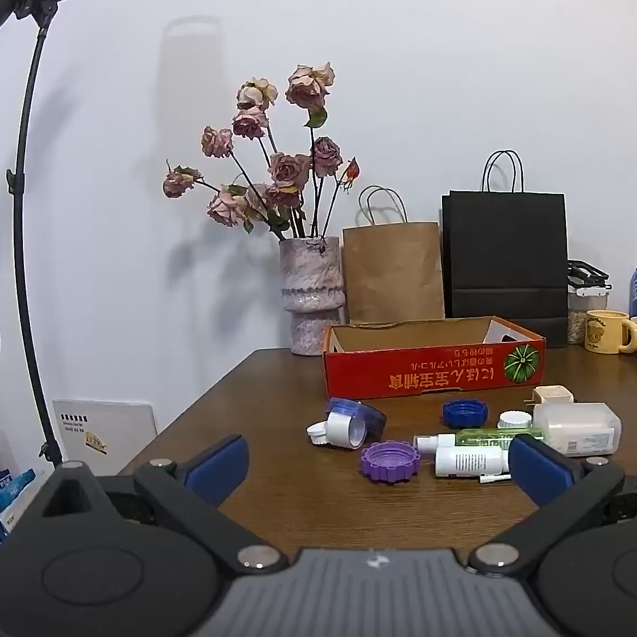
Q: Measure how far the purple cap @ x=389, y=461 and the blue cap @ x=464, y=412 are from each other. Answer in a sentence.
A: Measured in 3D, the distance from the purple cap @ x=389, y=461 to the blue cap @ x=464, y=412 is 0.154 m.
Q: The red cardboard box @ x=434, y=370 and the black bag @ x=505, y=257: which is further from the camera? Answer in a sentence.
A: From the camera's viewpoint, the farther of the red cardboard box @ x=434, y=370 and the black bag @ x=505, y=257 is the black bag.
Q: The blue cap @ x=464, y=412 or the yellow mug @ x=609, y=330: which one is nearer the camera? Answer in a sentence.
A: Between the blue cap @ x=464, y=412 and the yellow mug @ x=609, y=330, the one more in the foreground is the blue cap.
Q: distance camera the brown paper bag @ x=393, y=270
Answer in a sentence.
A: The brown paper bag @ x=393, y=270 appears at a camera distance of 0.841 m.
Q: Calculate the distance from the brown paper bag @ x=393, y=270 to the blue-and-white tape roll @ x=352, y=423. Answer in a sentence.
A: The distance of the brown paper bag @ x=393, y=270 from the blue-and-white tape roll @ x=352, y=423 is about 0.473 m.
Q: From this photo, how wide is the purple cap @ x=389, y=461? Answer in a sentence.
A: The purple cap @ x=389, y=461 has a width of 0.054 m.
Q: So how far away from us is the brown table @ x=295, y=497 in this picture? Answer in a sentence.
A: The camera sees the brown table @ x=295, y=497 at a depth of 0.333 m.
